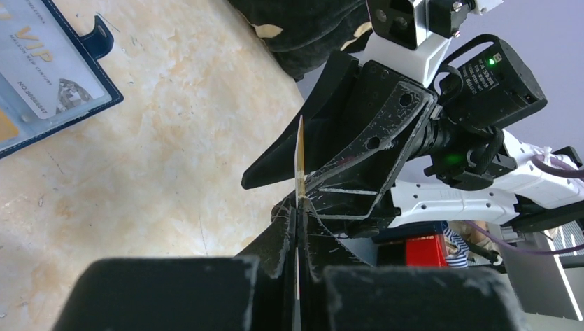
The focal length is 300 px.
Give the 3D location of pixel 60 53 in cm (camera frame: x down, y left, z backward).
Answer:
(-8.8, 18.1, -23.7)

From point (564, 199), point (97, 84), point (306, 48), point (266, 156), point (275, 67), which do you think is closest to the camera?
point (266, 156)

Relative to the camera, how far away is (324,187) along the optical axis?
0.20 m

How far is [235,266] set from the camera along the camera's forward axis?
0.03m

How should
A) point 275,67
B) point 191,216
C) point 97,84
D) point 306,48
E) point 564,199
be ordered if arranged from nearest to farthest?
1. point 97,84
2. point 191,216
3. point 564,199
4. point 306,48
5. point 275,67

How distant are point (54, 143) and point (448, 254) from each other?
2.976 feet

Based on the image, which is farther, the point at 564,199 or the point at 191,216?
the point at 564,199

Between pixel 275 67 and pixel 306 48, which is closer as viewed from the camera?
pixel 306 48

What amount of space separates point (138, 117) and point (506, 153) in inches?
15.38

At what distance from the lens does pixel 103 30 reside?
0.25m

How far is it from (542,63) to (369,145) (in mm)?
567

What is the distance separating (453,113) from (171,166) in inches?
10.85

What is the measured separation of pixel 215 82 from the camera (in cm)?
42.3

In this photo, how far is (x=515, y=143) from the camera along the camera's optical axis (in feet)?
1.13

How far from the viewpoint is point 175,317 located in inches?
1.17

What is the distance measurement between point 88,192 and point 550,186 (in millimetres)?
505

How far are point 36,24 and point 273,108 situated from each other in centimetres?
35.6

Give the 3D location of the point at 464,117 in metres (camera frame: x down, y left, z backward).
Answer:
(-0.040, -0.143, -0.247)

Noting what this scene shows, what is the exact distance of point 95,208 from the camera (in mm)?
244

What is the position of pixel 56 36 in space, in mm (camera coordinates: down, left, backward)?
(-102, 185, -238)

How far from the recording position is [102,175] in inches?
10.07

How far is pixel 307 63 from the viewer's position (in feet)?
1.95

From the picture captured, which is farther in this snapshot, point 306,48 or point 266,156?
point 306,48
